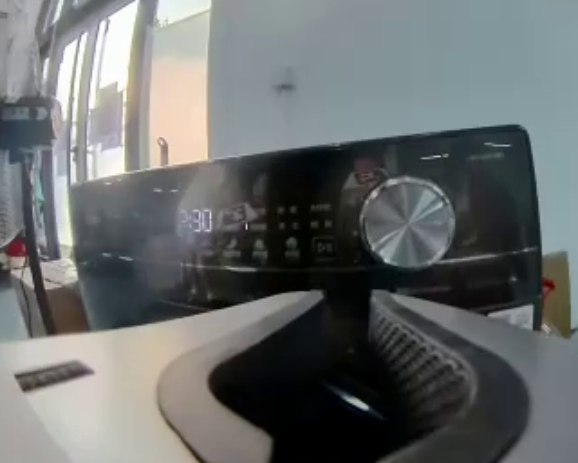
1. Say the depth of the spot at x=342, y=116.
About 35.6 inches from the camera.
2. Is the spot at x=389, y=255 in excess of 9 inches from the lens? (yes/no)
no
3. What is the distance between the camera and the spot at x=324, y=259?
8.2 inches or so.
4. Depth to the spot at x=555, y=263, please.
27.4 inches or so.
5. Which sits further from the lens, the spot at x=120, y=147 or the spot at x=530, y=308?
That's the spot at x=120, y=147.
